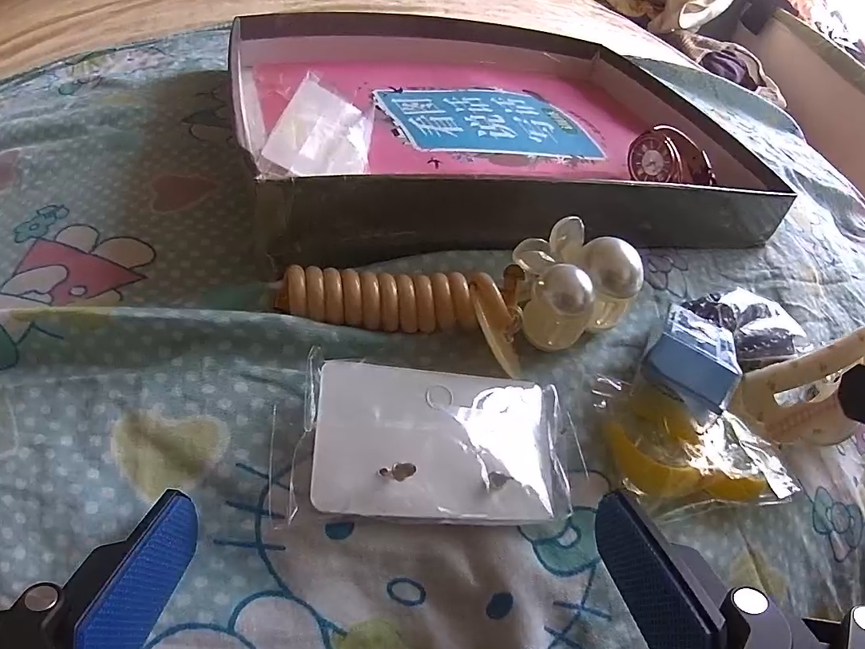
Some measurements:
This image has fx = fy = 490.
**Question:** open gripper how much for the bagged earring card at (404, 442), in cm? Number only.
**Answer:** 3.8

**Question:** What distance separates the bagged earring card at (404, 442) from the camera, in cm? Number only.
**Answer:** 12.0

